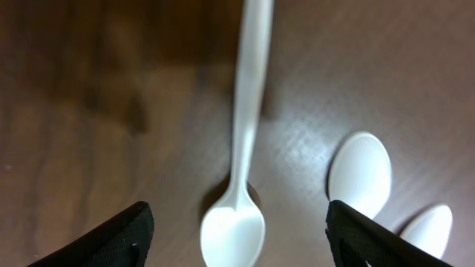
Query: How should I move — left/right, up/down — so the gripper aims at the white plastic utensil handle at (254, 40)? [mm] Positive means right and down.
Result: 8, -64
Query: I need the approach-axis distance from the fingertips to the spoon at (233, 225). [mm]
Result: 38
Query: Still short of the white plastic utensil handle after the jaws advance 53 mm straight ahead? Write 1 for yes and 0 for no.
Result: 0
Query: In the gripper's frame, where vertically is the spoon at (233, 225) compared with the gripper's line of pointing? [mm] Positive means down.
Result: 41
